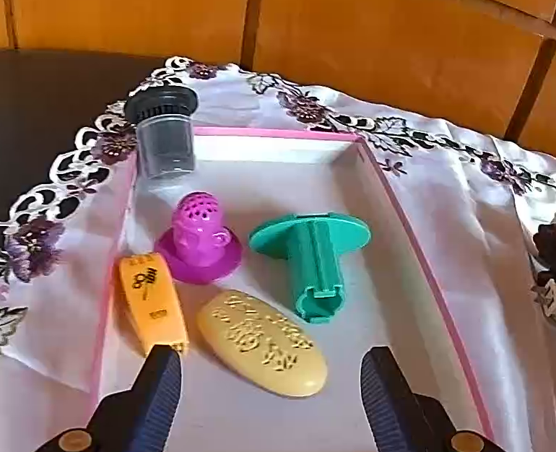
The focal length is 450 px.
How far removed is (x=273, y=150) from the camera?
37.5 cm

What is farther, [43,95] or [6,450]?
[43,95]

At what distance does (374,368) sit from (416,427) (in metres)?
0.03

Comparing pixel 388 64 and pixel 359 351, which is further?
pixel 388 64

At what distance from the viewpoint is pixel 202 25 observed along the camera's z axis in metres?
0.54

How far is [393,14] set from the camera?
1.614ft

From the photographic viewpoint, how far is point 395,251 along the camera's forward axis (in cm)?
30.5

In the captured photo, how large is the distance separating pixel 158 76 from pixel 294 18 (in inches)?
7.28

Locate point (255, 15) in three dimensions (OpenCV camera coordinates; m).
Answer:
(-0.027, -0.268, 0.521)

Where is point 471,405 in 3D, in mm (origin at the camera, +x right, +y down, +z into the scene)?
(102, 93, 203)

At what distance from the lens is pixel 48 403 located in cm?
19.7

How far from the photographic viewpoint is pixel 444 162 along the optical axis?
1.429 feet

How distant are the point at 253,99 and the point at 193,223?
24.7cm

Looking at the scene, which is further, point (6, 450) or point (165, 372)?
point (6, 450)

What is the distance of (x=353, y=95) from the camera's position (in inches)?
22.53

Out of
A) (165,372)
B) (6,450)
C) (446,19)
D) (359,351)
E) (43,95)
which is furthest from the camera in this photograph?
(446,19)

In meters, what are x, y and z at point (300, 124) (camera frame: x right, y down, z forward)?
(0.023, -0.103, 0.443)

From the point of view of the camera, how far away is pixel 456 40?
496 mm

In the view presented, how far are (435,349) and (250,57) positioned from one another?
45.0 centimetres

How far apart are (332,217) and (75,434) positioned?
0.718ft

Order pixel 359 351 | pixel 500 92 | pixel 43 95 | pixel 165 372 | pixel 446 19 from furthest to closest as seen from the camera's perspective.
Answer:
pixel 500 92 → pixel 446 19 → pixel 43 95 → pixel 359 351 → pixel 165 372

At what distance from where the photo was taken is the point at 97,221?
0.998ft

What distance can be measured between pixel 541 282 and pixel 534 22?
352 millimetres
